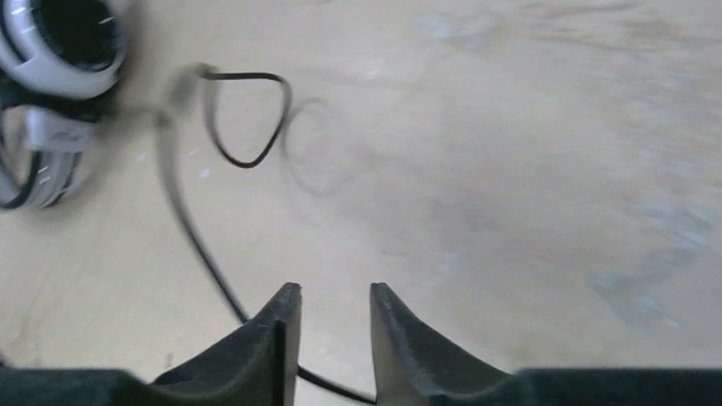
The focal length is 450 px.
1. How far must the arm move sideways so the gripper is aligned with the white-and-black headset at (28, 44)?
21.1 cm to the left
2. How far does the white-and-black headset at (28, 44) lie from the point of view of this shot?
30.3 cm
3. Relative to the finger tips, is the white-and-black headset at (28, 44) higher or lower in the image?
higher
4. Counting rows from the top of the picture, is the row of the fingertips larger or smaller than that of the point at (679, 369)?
smaller
